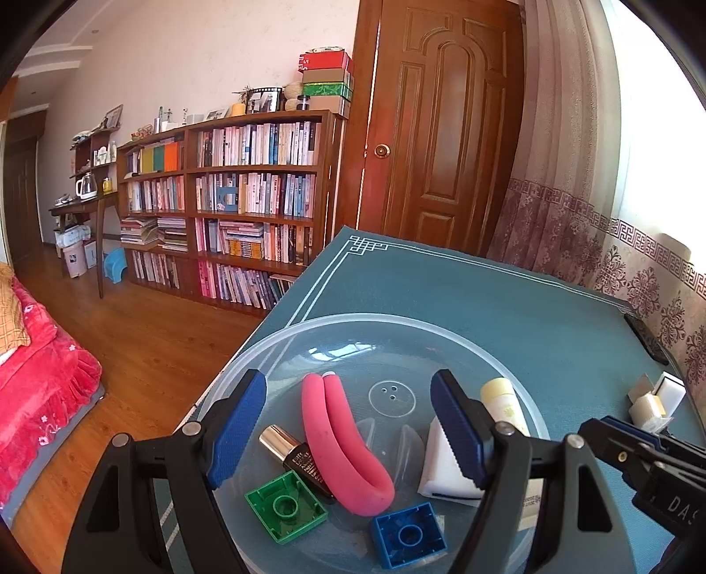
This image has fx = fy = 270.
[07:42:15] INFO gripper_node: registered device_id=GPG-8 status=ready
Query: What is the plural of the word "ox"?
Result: Oxen
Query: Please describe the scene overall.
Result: A gripper is held over a clear round container of small items on a blue-green covered table. Behind it is a room with a wooden floor, a long bookcase full of books and a panelled door. A patterned curtain hangs on the right, and red bedding is visible on the left.
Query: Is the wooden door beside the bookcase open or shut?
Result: The door beside the bookcase is shut.
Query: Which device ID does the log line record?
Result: GPG-8
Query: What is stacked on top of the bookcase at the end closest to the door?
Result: A stack of colourful boxes sits on top of the bookcase there.
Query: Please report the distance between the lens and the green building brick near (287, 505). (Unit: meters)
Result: It's about 0.106 m away.
